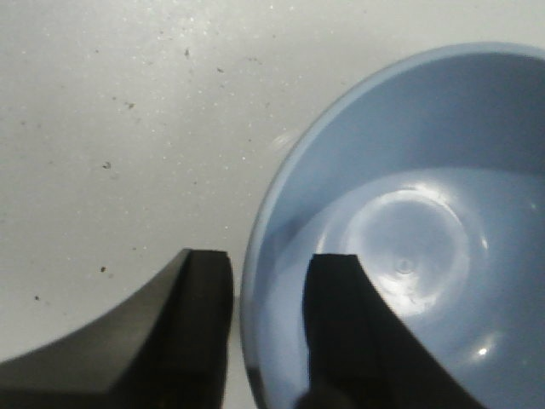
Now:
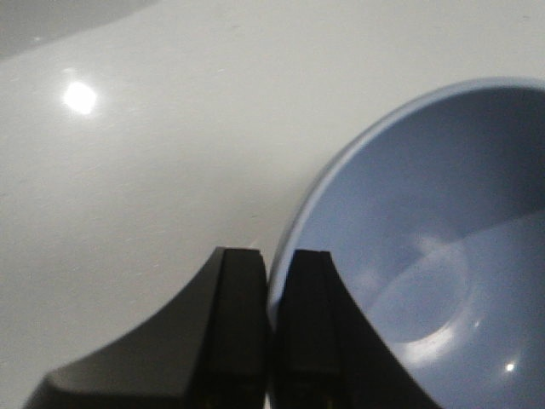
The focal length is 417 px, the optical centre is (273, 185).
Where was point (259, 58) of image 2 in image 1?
out of view
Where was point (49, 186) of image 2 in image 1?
[269, 101]
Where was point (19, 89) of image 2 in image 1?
out of view
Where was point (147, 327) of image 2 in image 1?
on the gripper
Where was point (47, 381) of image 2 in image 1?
on the gripper
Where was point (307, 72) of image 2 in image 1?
out of view
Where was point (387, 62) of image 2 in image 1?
out of view
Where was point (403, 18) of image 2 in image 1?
out of view
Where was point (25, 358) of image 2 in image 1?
hidden
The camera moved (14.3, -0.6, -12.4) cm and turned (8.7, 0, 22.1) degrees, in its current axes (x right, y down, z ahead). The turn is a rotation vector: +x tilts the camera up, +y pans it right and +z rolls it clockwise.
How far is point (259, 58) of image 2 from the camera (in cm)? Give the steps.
Same point in image 1: out of view, so can't triangulate
Depth by eye ≈ 32.3 cm
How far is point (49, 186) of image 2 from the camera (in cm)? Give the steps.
Same point in image 1: (269, 101)
Lens distortion: small
With the camera's turn undone = (269, 101) rotated by (-8.7, 0, -22.1) degrees = (250, 171)
Disparity in x = 250 − 49 = 201 px
Pixels from centre = 250 − 273 = -23 px
Depth = (focal length × move right − pixels from centre × move ahead) / disparity = (417 × 14.3 − (-23) × (-12.4)) / 201 = (5963.1 − 285.2) / 201 = 5677.9 / 201 = 28.2 cm
